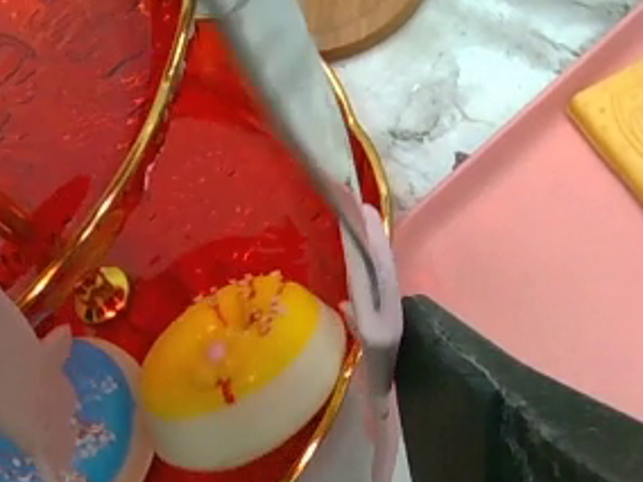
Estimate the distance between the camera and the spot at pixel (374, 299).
12.6 cm.
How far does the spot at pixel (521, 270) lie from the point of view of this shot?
29.9 cm.
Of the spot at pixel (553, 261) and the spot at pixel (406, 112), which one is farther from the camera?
The spot at pixel (406, 112).
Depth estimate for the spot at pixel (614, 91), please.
30.9 cm.
